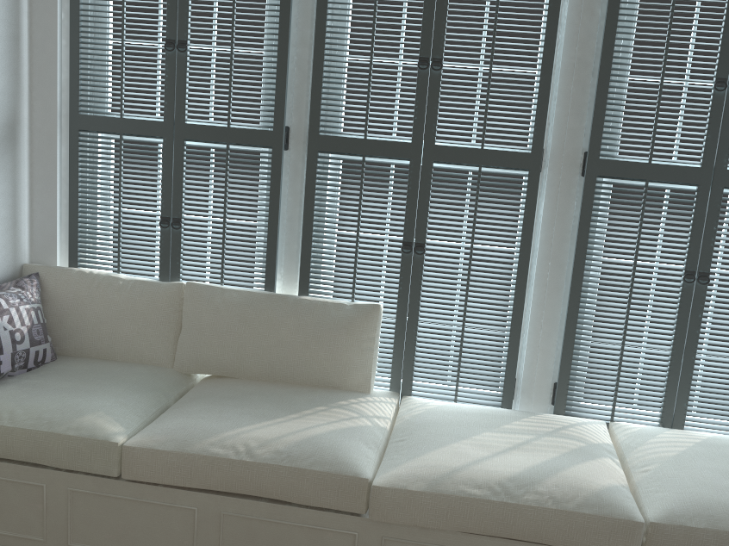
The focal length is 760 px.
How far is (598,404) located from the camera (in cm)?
286

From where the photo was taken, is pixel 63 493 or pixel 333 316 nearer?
pixel 63 493

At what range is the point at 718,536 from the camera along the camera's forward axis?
2.11 m

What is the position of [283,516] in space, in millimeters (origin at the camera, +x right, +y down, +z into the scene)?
(-246, 737, 2324)

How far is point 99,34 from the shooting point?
291 cm

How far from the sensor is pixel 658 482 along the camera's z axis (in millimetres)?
2343

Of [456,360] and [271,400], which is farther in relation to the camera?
[456,360]

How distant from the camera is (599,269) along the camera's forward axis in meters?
2.78

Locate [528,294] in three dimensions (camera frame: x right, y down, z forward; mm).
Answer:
(626, 80, 2905)

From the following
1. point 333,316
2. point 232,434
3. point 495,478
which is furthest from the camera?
point 333,316

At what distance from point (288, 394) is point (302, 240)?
588 millimetres

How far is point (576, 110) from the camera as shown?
2.73 metres

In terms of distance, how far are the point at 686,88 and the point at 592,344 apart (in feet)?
3.20

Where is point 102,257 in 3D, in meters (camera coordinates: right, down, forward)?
(-1.06, -0.06, 3.09)

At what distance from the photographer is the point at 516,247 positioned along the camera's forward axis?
280 cm

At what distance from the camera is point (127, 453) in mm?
2353

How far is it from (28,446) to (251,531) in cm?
75

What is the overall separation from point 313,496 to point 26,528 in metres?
0.97

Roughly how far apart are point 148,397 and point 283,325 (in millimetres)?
545

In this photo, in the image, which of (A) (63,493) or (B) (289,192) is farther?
(B) (289,192)

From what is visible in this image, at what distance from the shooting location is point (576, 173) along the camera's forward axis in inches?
109

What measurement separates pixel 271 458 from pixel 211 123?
1357 millimetres

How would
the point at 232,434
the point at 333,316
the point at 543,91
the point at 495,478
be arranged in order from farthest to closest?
the point at 333,316, the point at 543,91, the point at 232,434, the point at 495,478
